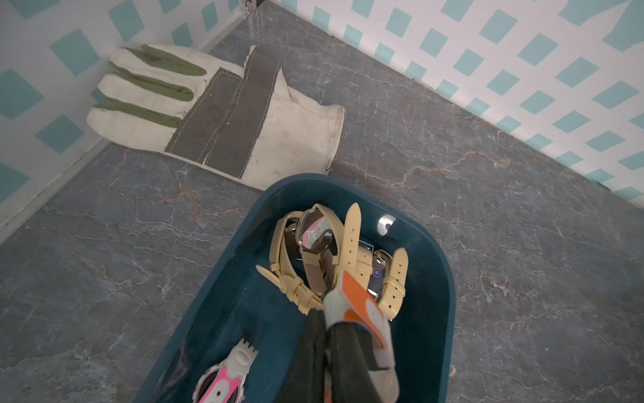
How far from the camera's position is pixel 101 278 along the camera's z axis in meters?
0.211

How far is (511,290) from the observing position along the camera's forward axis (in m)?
0.309

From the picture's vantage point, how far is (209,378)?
0.178m

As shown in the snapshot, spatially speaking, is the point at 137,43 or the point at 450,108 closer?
the point at 137,43

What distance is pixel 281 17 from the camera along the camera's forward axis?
0.401 metres

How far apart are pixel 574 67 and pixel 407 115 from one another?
269 mm

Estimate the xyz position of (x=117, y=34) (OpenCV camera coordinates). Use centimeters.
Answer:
(-23.4, -16.8, 25.2)

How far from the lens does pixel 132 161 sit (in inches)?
9.90

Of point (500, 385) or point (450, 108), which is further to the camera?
point (450, 108)

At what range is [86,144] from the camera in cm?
25.7

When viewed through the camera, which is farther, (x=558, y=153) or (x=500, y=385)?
(x=558, y=153)

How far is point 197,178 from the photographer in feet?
0.842

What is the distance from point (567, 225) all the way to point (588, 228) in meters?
0.052

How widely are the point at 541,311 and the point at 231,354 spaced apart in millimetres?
394

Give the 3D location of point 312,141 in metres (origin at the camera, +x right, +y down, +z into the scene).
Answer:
(-0.018, -0.067, 0.300)

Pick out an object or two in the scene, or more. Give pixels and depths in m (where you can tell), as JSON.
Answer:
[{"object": "storage box", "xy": [449, 279]}, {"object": "white-and-grey work glove", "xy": [226, 115], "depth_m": 0.278}, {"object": "watch", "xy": [359, 299]}]

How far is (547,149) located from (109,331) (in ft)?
2.356

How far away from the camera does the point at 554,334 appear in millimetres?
299
